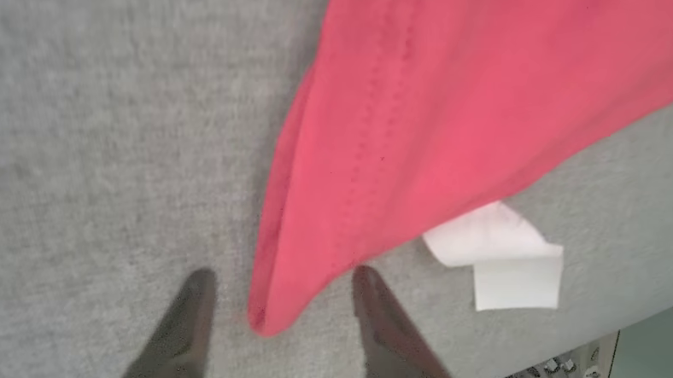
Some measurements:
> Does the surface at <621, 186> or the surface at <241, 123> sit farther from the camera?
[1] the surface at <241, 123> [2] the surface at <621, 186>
2
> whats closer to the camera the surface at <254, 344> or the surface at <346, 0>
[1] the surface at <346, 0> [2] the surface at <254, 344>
1
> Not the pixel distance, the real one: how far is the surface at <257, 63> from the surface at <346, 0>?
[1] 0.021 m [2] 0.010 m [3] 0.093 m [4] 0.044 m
1
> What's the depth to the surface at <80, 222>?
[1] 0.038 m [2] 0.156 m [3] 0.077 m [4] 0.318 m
3
